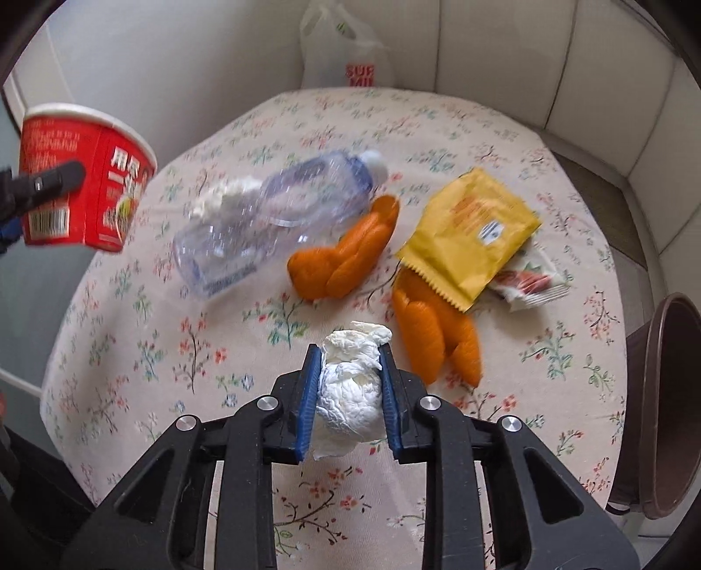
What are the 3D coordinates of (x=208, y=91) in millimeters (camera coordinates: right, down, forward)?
(-320, -436, 426)

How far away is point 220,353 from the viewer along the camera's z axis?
0.178 metres

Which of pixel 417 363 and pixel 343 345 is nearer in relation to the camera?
pixel 343 345

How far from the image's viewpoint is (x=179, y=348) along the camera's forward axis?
0.592 ft

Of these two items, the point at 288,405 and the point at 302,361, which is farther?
the point at 302,361

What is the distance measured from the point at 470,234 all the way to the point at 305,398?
0.157 meters

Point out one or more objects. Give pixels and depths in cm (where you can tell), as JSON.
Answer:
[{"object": "brown bin", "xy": [666, 408]}, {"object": "floral-clothed table", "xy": [144, 333], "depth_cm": 18.7}, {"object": "clear plastic bottle", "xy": [272, 219]}, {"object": "crumpled white tissue", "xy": [351, 390], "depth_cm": 9.8}, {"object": "yellow snack packet", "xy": [473, 228], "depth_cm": 18.0}]

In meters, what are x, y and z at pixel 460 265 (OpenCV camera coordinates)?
(0.071, -0.014, 0.167)

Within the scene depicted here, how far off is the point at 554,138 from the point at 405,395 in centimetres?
105.2

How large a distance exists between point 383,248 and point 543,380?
0.156 metres

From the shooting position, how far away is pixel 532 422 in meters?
0.137

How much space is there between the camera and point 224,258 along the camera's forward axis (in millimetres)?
180

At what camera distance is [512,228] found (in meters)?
0.178

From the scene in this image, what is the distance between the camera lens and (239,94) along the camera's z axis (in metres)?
0.508

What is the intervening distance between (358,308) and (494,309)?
0.101 meters

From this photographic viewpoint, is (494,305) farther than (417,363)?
Yes

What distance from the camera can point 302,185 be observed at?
0.617 ft

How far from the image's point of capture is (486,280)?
0.164m
